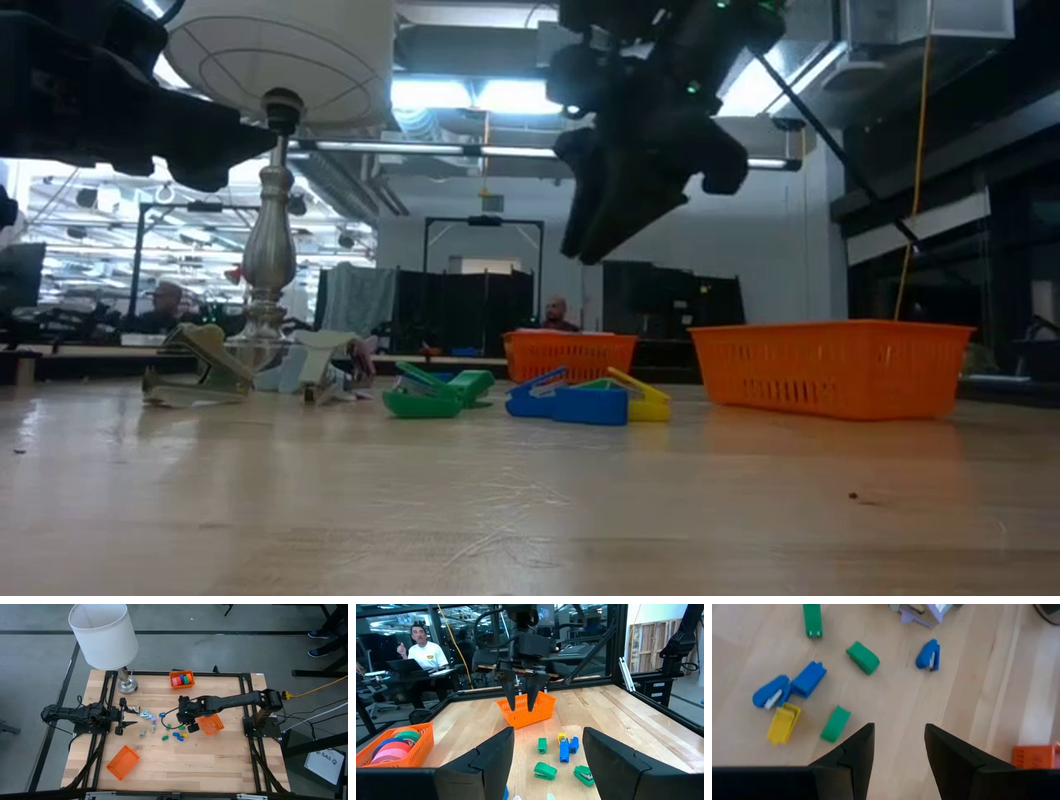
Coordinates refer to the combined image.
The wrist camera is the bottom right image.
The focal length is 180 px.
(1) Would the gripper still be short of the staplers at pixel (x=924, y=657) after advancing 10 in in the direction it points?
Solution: nope
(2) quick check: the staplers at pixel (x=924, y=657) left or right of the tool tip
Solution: I'd say right.
